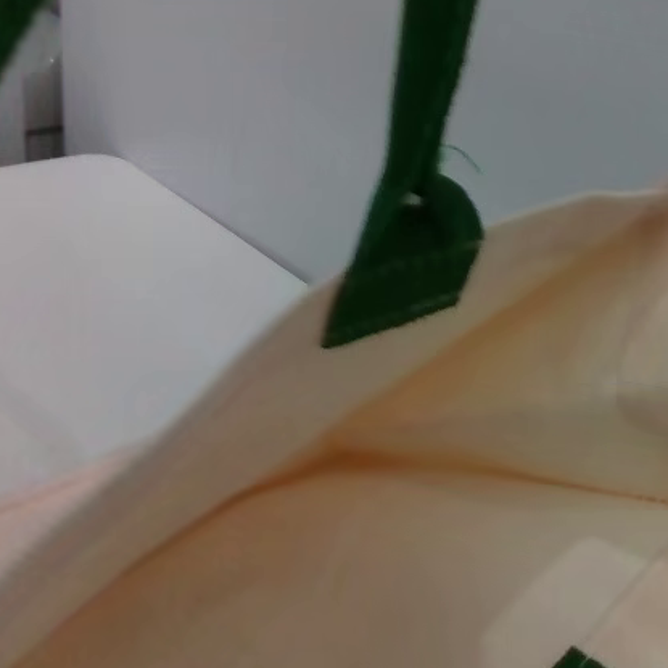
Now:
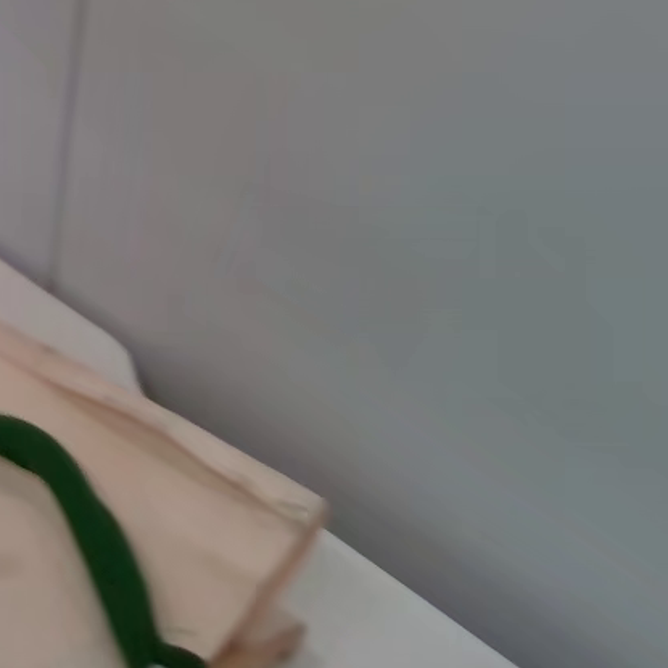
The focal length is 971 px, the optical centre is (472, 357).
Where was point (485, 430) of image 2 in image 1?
out of view
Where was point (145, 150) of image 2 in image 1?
[498, 220]
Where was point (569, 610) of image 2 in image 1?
out of view
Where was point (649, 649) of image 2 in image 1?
out of view
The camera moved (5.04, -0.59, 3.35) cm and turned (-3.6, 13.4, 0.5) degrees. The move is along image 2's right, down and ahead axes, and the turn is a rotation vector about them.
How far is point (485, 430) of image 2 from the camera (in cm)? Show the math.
Same point in image 1: out of view, so can't triangulate
Depth ≈ 42.4 cm
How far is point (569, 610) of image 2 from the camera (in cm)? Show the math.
Same point in image 1: out of view, so can't triangulate
Depth ≈ 43.2 cm
